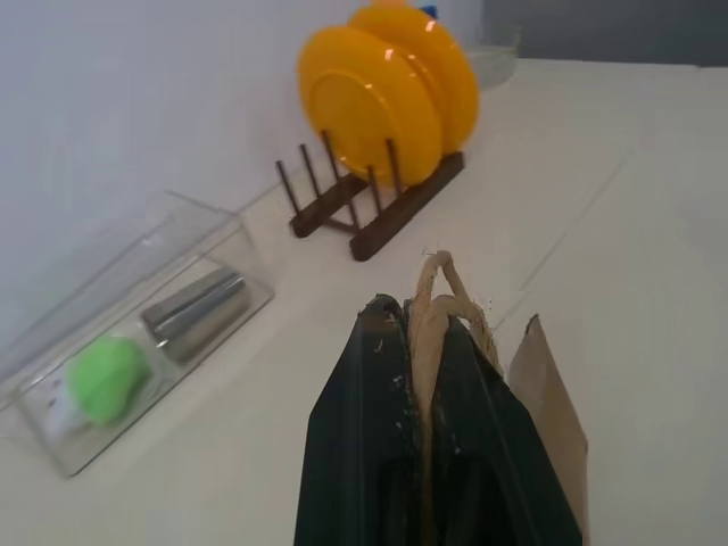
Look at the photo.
Operator: Between point [472, 173] and point [477, 362], which is nearer the lens? Return JSON.
Robot: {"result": "point [477, 362]"}
Operator: Between point [474, 363] and point [196, 303], which is nearer the lens? Return JSON.
Robot: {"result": "point [474, 363]"}
Operator: Between point [222, 400] and point [306, 267], which is nearer the lens? Return JSON.
Robot: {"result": "point [222, 400]"}
Operator: How far from point [472, 173] is point [570, 216]? Answer in inches. No need to be exact. Return JSON.
Robot: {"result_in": 5}
Operator: What is the true 3D distance from point [306, 267] to point [474, 363]? Answer in inches. No need to be exact. Return JSON.
Robot: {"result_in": 17}
